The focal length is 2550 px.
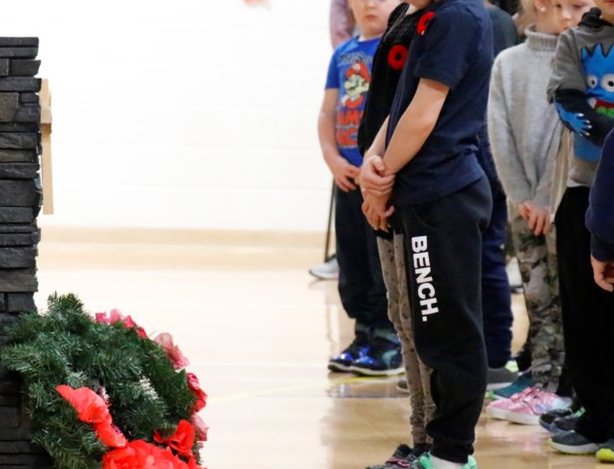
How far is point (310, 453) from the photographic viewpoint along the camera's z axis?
5.60 meters

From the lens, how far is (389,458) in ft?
17.5

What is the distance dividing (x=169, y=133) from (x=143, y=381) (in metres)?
10.7

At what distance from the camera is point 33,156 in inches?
183

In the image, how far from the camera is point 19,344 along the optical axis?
4552mm

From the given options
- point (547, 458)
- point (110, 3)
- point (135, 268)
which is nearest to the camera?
point (547, 458)

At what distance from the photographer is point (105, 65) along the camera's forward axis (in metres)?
15.2

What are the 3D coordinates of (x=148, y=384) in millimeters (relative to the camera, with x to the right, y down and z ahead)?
(-294, 280, 4739)

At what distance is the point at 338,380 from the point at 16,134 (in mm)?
2929

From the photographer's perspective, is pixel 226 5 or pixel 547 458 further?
pixel 226 5

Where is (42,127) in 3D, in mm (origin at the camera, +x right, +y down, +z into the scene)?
(-518, -208, 4975)

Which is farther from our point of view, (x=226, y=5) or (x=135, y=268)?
(x=226, y=5)

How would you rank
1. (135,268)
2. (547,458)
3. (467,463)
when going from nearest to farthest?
(467,463)
(547,458)
(135,268)

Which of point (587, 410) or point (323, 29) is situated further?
point (323, 29)

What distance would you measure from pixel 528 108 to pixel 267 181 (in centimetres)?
896

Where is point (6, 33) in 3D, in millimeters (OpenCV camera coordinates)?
(-1724, -1153, 14554)

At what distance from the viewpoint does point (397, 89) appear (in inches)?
192

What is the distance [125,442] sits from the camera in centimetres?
453

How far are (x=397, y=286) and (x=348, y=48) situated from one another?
103 inches

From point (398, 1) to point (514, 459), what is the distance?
1.99 metres

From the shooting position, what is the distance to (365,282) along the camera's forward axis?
25.0 feet

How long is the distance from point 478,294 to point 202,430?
61cm

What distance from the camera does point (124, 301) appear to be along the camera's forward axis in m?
10.2
